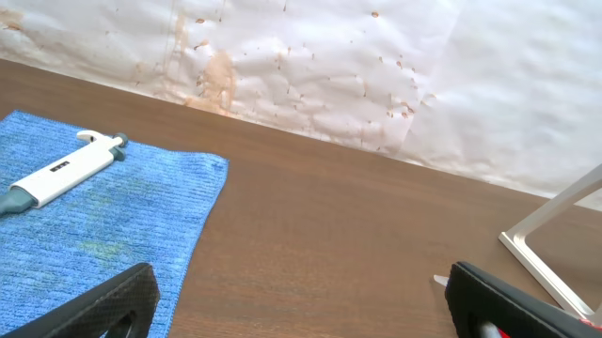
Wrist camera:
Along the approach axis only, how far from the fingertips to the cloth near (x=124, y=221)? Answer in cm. Roughly 17.1 cm
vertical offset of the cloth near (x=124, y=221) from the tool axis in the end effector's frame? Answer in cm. Down 11.1 cm
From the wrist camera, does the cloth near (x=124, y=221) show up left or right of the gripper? Left
